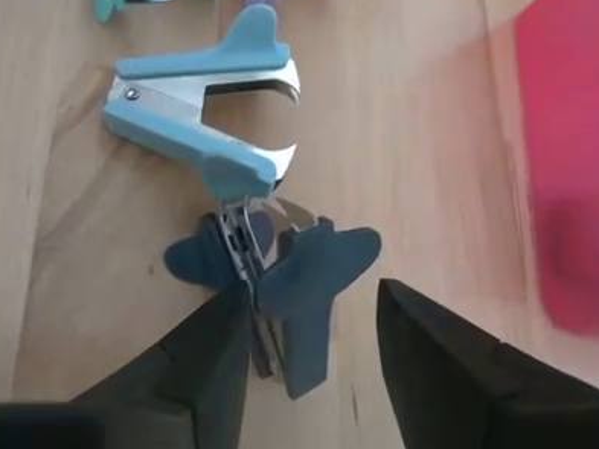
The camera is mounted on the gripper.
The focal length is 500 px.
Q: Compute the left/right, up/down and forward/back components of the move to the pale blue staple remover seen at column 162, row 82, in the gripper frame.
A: It's 4.2 centimeters to the left, 4.2 centimeters up and 4.9 centimeters forward.
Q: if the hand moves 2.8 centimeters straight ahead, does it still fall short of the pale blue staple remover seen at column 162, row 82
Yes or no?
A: yes
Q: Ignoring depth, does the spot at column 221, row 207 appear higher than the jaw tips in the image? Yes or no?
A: Yes.
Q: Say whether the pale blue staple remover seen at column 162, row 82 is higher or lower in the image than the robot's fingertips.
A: In the image, the pale blue staple remover seen at column 162, row 82 appears higher than the robot's fingertips.
